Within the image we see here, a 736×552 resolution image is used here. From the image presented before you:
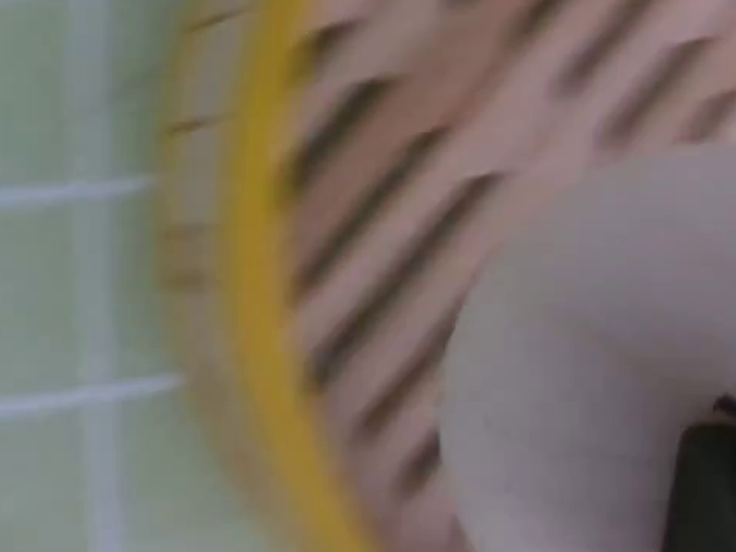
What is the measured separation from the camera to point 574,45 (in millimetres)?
282

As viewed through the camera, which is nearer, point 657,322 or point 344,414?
point 657,322

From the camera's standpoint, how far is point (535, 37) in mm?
278

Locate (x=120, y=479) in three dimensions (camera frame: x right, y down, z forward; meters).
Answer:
(-0.049, 0.040, 0.271)

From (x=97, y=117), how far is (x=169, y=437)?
0.065 meters

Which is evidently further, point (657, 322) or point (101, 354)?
point (101, 354)

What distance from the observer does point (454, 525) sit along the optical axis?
275mm

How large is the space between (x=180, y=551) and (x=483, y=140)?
10.1cm

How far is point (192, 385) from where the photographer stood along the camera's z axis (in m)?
0.260

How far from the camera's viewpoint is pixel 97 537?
0.887 feet

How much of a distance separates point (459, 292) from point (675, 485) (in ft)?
0.508

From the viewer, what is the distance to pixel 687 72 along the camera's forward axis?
292 millimetres

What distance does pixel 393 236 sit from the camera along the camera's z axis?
10.49 inches

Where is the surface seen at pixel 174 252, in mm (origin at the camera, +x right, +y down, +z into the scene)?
(-35, -4, 249)

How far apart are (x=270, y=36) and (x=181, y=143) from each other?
39 mm

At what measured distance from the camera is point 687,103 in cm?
29.2

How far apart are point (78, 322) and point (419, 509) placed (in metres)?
0.075

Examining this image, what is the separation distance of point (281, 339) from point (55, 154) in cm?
7.4

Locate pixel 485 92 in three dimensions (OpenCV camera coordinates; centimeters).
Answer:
(2.3, -3.6, 27.4)

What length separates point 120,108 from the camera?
265mm
